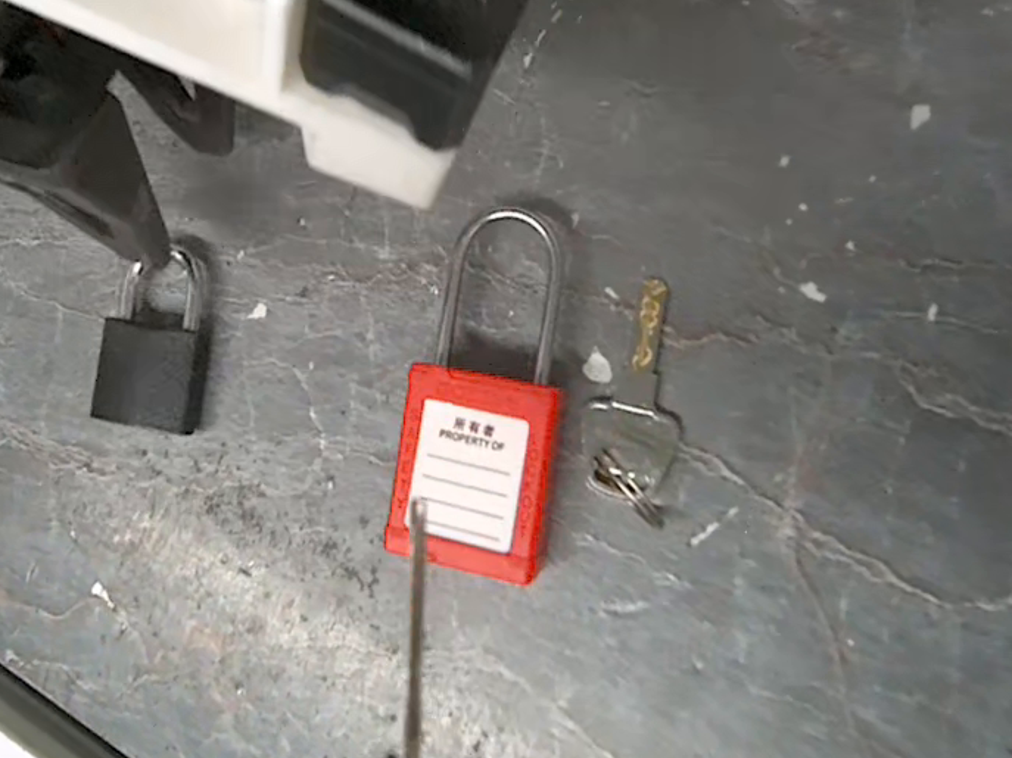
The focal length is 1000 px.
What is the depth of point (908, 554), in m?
0.23
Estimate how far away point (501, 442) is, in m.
0.24
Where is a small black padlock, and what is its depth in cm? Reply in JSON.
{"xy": [149, 359], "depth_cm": 28.3}
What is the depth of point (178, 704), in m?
0.28
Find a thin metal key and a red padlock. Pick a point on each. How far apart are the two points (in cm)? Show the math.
Thin metal key: pixel (631, 427), depth ≈ 25.1 cm
Red padlock: pixel (483, 421), depth ≈ 24.5 cm
Gap in the image plane ≈ 3.8 cm
Depth gap = 25.1 - 24.5 = 0.6 cm
Total distance = sqrt(gap in the image plane^2 + depth gap^2) = sqrt(3.8^2 + 0.6^2) = 3.8 cm
